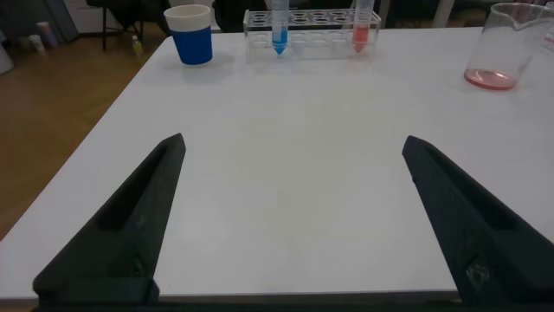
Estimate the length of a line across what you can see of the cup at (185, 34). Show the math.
Real span ~ 6.2 cm
Edges: (173, 36), (210, 32)
Span in pixels = sqrt((210 - 173)**2 + (36 - 32)**2) = 37 px
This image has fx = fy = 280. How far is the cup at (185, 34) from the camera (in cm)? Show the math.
Distance = focal length * real span / span in pixels = 280 * 6.2 / 37 = 46.9 cm
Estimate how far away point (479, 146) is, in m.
0.33
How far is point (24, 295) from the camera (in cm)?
21.7
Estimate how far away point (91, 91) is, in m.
1.95
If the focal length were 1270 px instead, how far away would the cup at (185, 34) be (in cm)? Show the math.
Distance = focal length * real span / span in pixels = 1270 * 6.2 / 37 = 212.8 cm
